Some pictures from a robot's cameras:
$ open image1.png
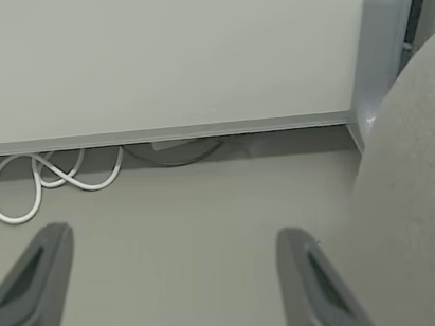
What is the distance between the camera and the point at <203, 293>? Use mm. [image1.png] 579 mm.
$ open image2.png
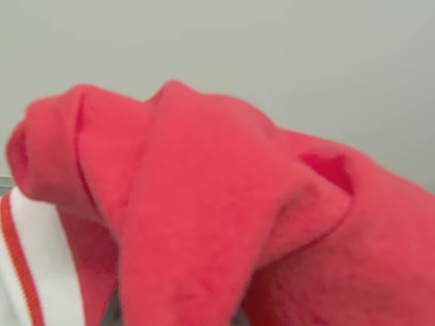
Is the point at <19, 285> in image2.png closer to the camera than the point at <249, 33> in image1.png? Yes.
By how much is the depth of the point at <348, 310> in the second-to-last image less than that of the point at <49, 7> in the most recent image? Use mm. 583 mm.
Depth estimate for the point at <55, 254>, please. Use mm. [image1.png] 93 mm.
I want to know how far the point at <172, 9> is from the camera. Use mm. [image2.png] 651 mm.
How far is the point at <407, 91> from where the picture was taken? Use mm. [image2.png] 675 mm.
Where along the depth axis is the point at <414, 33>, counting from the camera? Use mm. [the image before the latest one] 652 mm.
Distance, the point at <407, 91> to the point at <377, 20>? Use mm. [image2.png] 101 mm.
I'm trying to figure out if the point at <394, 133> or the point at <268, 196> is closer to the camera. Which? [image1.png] The point at <394, 133>.
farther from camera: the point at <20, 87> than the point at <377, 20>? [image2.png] Yes.
